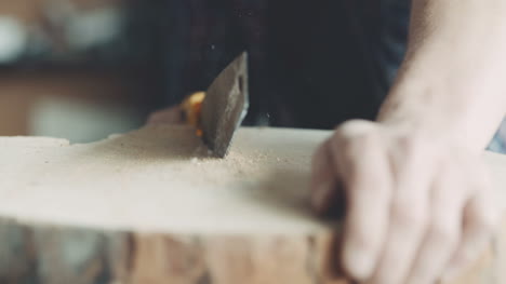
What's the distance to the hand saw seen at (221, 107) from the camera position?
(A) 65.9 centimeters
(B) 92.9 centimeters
(A)
